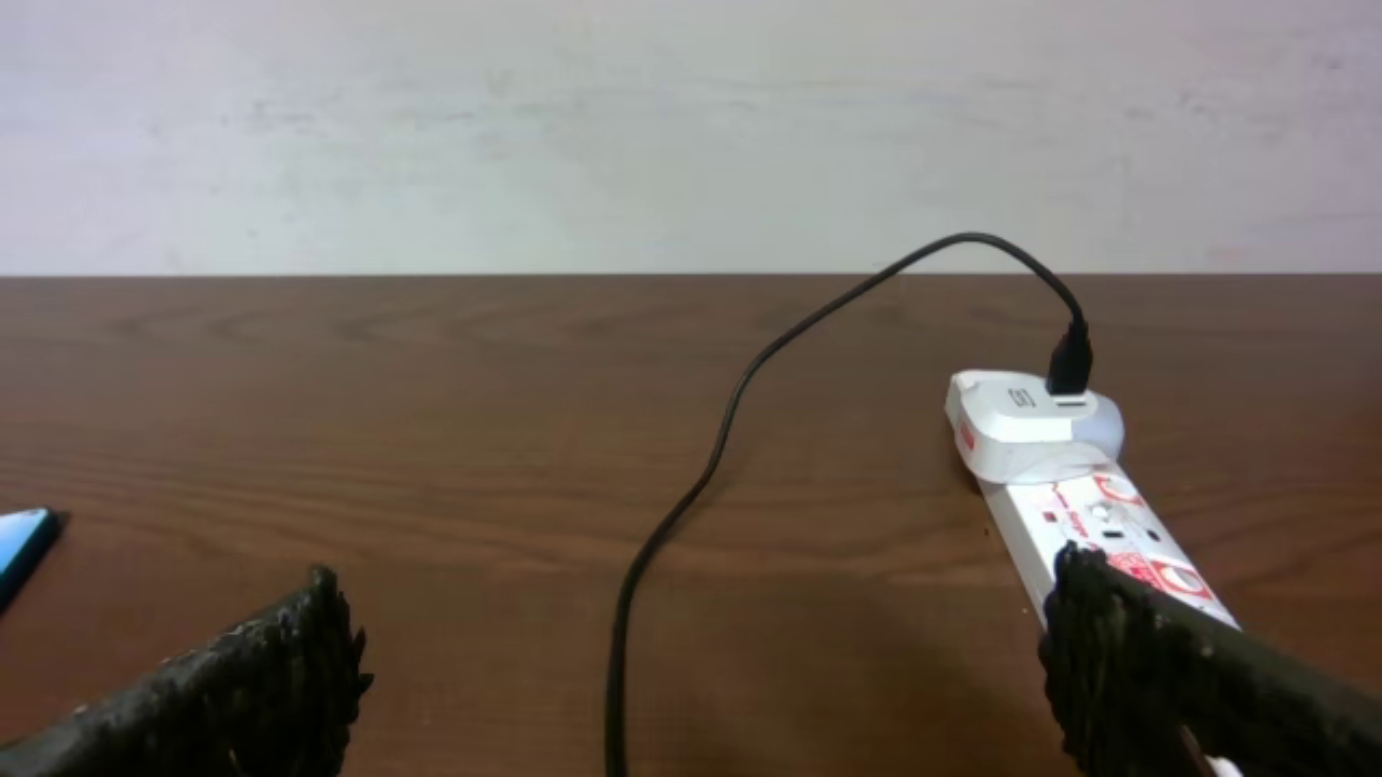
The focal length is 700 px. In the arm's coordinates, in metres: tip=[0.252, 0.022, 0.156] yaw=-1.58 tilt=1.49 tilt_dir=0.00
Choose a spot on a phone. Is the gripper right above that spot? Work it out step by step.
Phone: at (31, 527)
Where the gripper would land: below the picture
Offset right in the picture: about -0.341 m
Offset up in the picture: about 0.203 m
Picture right, in the arm's axes = (cos(yaw), sin(yaw)) = (cos(-1.58), sin(-1.58)) = (-0.009, -1.000)
Picture up, in the arm's axes = (-sin(yaw), cos(yaw)) = (1.000, -0.009)
Move = offset right * picture right + offset up * picture up = -0.341 * (-0.009, -1.000) + 0.203 * (1.000, -0.009) = (0.206, 0.339) m
Target = tip + move = (0.252, 0.022) + (0.206, 0.339) = (0.458, 0.361) m
Length of the move = sqrt(0.206^2 + 0.339^2) = 0.397 m
Lined up (within 0.02 m)? 0.397 >= 0.02, so no
